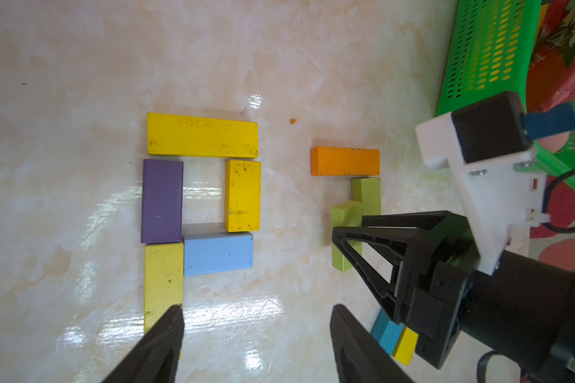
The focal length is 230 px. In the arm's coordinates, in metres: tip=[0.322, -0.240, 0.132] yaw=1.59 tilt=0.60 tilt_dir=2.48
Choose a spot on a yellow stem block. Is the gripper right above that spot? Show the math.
Yellow stem block: pixel (164, 276)
Spot straight below the gripper: (211, 250)
Error right in the image ≈ -0.036 m
Error up in the image ≈ -0.015 m
Image right, in the arm's axes = (cos(yaw), sin(yaw)) = (cos(1.59), sin(1.59)) = (-0.019, 1.000)
Image up, in the arm's axes = (-sin(yaw), cos(yaw)) = (-1.000, -0.019)
Move = error right × image right + error up × image up = -0.036 × (-0.019, 1.000) + (-0.015) × (-1.000, -0.019) = (0.016, -0.036) m
Goal = tip + move = (0.322, -0.240) + (0.016, -0.036) = (0.338, -0.276) m
Distance to move = √(0.016² + (-0.036)²) = 0.039 m
Lined up (within 0.02 m)? 0.039 ≥ 0.02, so no
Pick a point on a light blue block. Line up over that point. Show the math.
Light blue block: pixel (218, 252)
Spot straight below the gripper: (211, 250)
Error right in the image ≈ 0.006 m
Error up in the image ≈ -0.002 m
Image right, in the arm's axes = (cos(yaw), sin(yaw)) = (cos(1.59), sin(1.59)) = (-0.019, 1.000)
Image up, in the arm's axes = (-sin(yaw), cos(yaw)) = (-1.000, -0.019)
Move = error right × image right + error up × image up = 0.006 × (-0.019, 1.000) + (-0.002) × (-1.000, -0.019) = (0.002, 0.006) m
Goal = tip + move = (0.322, -0.240) + (0.002, 0.006) = (0.324, -0.234) m
Distance to move = √(0.002² + 0.006²) = 0.006 m
Lined up to begin with (within 0.02 m)? 0.006 < 0.02, so yes
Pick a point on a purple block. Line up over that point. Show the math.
Purple block: pixel (162, 200)
Spot straight below the gripper: (211, 250)
Error right in the image ≈ -0.037 m
Error up in the image ≈ 0.041 m
Image right, in the arm's axes = (cos(yaw), sin(yaw)) = (cos(1.59), sin(1.59)) = (-0.019, 1.000)
Image up, in the arm's axes = (-sin(yaw), cos(yaw)) = (-1.000, -0.019)
Move = error right × image right + error up × image up = -0.037 × (-0.019, 1.000) + 0.041 × (-1.000, -0.019) = (-0.040, -0.038) m
Goal = tip + move = (0.322, -0.240) + (-0.040, -0.038) = (0.282, -0.278) m
Distance to move = √((-0.040)² + (-0.038)²) = 0.055 m
Lined up to begin with (within 0.02 m)? 0.055 ≥ 0.02, so no
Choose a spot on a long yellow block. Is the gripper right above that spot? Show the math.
Long yellow block: pixel (201, 134)
Spot straight below the gripper: (211, 250)
Error right in the image ≈ -0.008 m
Error up in the image ≈ 0.090 m
Image right, in the arm's axes = (cos(yaw), sin(yaw)) = (cos(1.59), sin(1.59)) = (-0.019, 1.000)
Image up, in the arm's axes = (-sin(yaw), cos(yaw)) = (-1.000, -0.019)
Move = error right × image right + error up × image up = -0.008 × (-0.019, 1.000) + 0.090 × (-1.000, -0.019) = (-0.090, -0.010) m
Goal = tip + move = (0.322, -0.240) + (-0.090, -0.010) = (0.232, -0.250) m
Distance to move = √((-0.090)² + (-0.010)²) = 0.091 m
Lined up (within 0.02 m)? 0.091 ≥ 0.02, so no
